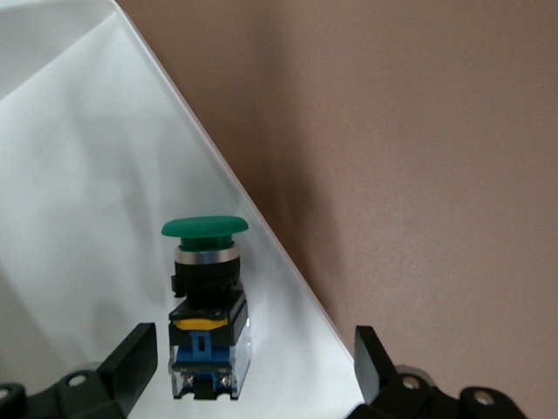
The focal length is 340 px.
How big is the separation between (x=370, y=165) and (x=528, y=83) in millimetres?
117

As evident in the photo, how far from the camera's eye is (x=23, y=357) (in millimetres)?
198

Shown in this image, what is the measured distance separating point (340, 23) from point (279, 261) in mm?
170

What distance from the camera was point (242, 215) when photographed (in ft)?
0.630

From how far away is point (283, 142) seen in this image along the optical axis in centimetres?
24.3

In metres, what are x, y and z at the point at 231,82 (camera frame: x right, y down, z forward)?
(-0.036, -0.093, 0.243)

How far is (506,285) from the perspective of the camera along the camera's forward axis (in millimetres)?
238

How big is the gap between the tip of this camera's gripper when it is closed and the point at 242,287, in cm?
2.8

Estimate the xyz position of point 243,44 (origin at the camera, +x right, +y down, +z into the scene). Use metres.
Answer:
(-0.027, -0.119, 0.240)

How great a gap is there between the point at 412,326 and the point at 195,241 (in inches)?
7.03

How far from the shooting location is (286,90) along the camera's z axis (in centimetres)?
24.0

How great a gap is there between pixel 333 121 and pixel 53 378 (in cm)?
24.1

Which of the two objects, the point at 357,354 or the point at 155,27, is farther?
the point at 155,27

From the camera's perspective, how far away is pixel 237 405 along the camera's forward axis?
0.191 metres

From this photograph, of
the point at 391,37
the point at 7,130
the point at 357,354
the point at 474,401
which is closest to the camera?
the point at 474,401

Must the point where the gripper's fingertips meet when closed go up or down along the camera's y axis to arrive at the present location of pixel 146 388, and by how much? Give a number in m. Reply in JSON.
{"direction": "down", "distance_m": 0.046}

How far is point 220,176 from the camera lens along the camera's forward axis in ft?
0.643

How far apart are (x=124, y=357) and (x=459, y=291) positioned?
221 millimetres

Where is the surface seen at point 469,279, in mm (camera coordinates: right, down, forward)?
(135, 49, 240)

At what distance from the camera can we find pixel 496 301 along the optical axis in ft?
0.786

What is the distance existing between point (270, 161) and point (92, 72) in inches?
4.76

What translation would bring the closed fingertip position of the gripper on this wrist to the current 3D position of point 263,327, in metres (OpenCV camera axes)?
(0.001, 0.004, 0.021)

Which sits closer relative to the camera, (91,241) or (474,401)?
(474,401)

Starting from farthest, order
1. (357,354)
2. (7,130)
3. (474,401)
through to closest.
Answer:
(7,130) → (357,354) → (474,401)

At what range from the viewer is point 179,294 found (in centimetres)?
15.3

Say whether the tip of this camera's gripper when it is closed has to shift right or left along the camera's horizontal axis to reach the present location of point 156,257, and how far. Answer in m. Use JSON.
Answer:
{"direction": "left", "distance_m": 0.062}

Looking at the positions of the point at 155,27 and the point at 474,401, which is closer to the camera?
the point at 474,401
